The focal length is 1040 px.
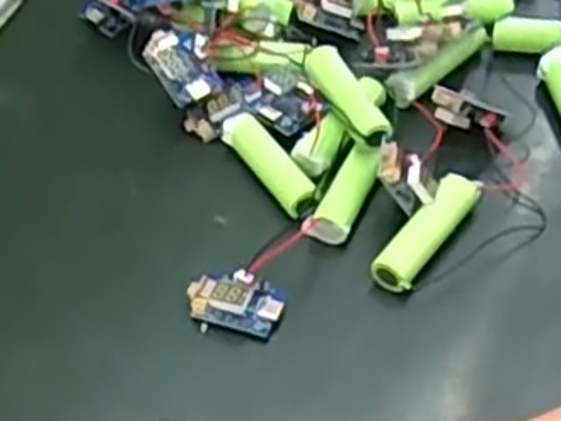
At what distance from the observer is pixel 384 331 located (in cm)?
36.0

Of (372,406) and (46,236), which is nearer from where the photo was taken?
(372,406)

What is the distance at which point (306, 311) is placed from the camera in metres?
0.362

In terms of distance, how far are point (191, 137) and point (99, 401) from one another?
0.123 metres

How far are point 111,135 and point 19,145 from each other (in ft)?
0.129

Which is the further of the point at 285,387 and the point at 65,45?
the point at 65,45

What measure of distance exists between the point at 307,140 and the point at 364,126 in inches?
0.87

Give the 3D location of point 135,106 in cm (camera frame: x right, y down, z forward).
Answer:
(-6.0, -4.3, 43.3)

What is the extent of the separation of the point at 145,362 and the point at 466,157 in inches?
5.54

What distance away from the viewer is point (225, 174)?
40.7 centimetres

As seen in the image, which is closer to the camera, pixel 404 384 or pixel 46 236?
pixel 404 384

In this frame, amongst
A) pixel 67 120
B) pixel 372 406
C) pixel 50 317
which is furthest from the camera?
pixel 67 120

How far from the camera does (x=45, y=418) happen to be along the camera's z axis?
34.3 cm

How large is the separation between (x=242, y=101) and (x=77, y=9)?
0.112 m

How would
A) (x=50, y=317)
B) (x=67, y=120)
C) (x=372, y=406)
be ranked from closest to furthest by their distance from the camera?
(x=372, y=406) < (x=50, y=317) < (x=67, y=120)

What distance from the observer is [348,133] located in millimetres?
392

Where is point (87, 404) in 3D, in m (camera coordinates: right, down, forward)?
(-0.064, 0.065, 0.347)

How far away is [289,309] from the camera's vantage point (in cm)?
36.0

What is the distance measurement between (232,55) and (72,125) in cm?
7.3

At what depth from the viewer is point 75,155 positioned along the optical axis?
41.9 centimetres

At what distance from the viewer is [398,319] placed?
0.363 metres

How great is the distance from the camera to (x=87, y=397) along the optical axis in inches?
13.73

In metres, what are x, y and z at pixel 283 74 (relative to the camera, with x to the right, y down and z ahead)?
(0.001, -0.056, 0.430)
